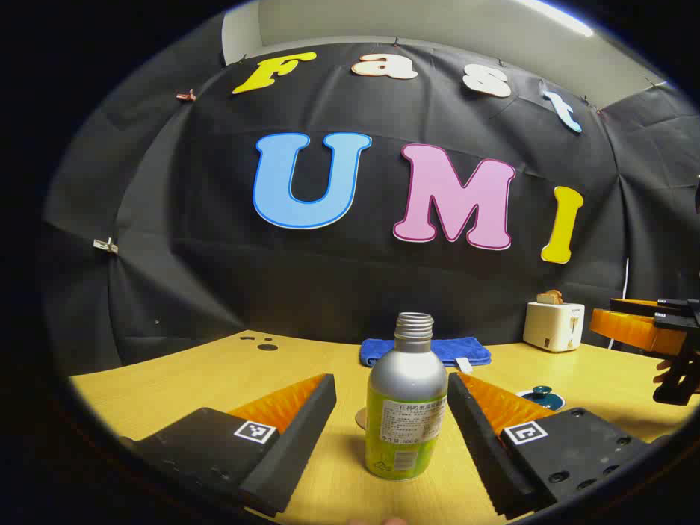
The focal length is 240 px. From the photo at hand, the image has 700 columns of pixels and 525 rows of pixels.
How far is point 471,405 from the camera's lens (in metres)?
0.097

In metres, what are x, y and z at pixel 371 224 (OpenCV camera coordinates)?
(0.051, -0.106, 0.578)

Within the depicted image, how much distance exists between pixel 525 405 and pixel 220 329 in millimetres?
736

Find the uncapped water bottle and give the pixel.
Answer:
(406, 400)

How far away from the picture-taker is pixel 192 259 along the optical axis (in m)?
0.626

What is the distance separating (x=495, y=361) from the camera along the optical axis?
1.470ft

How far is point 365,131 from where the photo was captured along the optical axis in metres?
0.580

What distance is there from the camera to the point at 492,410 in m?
0.087

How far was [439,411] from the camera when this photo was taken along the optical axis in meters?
0.140

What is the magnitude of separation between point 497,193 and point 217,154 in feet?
2.863

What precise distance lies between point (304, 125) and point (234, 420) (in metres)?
0.753

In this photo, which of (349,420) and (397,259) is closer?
(349,420)

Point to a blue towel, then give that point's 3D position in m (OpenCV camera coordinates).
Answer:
(459, 351), at (0.256, 0.248, 0.498)

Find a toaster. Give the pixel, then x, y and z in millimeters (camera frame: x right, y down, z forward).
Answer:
(553, 325), at (558, 206, 464)

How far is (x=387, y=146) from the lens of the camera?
57.5cm

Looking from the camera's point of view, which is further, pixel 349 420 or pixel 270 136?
pixel 270 136

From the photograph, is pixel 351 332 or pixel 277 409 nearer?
pixel 277 409

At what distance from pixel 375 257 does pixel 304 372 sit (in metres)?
0.345

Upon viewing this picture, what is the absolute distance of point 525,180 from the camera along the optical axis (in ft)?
1.811

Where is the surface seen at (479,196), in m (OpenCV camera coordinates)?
(0.339, -0.205, 0.547)
